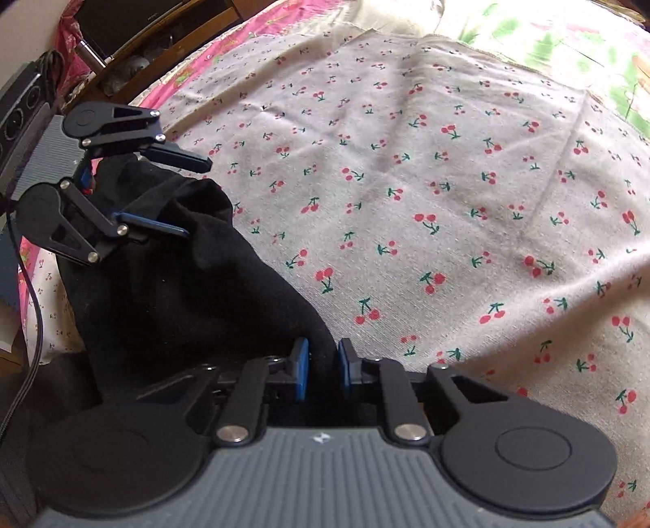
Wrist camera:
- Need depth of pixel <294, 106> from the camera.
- 29.0 cm
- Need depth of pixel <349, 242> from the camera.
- 20.2 cm
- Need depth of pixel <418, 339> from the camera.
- 15.8 cm
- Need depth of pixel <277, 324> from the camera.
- 15.6 cm
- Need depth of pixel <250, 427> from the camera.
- 5.8 cm
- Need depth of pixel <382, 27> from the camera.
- 29.8 cm
